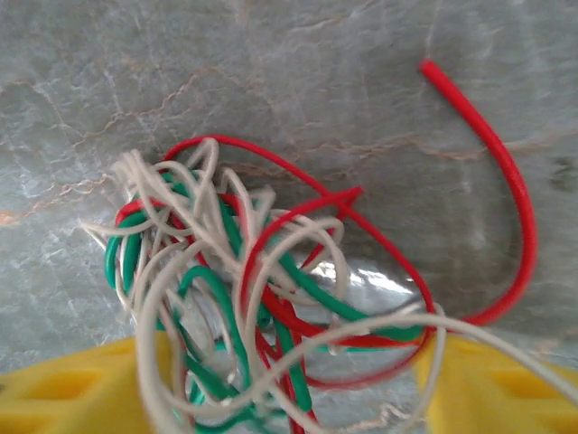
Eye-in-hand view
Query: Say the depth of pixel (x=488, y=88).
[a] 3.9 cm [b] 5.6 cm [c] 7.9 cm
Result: c
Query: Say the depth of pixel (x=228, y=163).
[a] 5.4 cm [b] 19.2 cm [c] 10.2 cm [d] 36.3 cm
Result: c
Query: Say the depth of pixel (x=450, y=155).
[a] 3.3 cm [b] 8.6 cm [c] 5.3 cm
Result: b
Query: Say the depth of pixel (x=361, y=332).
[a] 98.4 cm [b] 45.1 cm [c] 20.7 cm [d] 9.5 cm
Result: d
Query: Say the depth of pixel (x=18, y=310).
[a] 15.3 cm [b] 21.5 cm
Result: a
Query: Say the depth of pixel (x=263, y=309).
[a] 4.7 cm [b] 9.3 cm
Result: b
